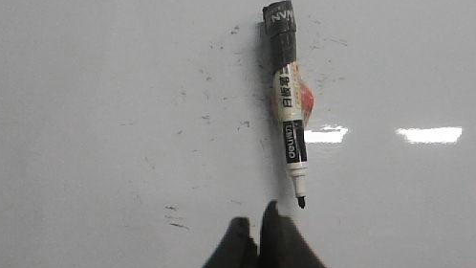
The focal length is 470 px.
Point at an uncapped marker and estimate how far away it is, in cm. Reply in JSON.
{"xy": [287, 107], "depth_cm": 30.1}
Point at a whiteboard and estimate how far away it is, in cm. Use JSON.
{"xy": [73, 78], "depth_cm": 34.9}
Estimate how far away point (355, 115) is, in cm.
34.0
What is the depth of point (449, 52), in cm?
34.0
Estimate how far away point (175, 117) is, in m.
0.345
